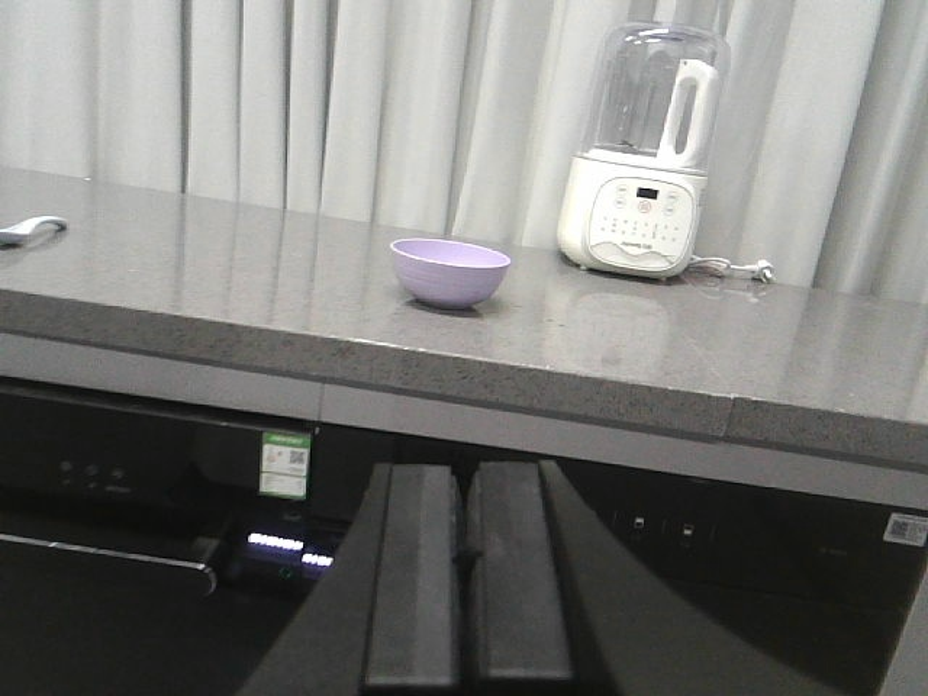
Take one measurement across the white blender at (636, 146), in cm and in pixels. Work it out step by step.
True size ~ 19.0 cm
Edges: (585, 136), (707, 161)
Size in pixels = sqrt((707 - 585)**2 + (161 - 136)**2) = 125 px
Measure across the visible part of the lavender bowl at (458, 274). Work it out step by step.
True size ~ 11.5 cm
Edges: (394, 270), (501, 278)
Size in pixels = sqrt((501 - 394)**2 + (278 - 270)**2) = 107 px
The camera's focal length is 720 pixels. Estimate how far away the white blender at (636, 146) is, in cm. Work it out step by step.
Distance = focal length * true size / size in pixels = 720 * 19.0 / 125 = 109.4 cm
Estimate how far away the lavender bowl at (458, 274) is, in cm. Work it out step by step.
Distance = focal length * true size / size in pixels = 720 * 11.5 / 107 = 77.4 cm
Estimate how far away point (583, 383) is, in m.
0.645
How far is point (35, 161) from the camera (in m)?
1.280
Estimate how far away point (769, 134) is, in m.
1.216
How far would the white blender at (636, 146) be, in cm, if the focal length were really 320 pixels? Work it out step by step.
Distance = focal length * true size / size in pixels = 320 * 19.0 / 125 = 48.6 cm
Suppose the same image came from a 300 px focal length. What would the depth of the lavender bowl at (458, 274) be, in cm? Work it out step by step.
Distance = focal length * true size / size in pixels = 300 * 11.5 / 107 = 32.2 cm
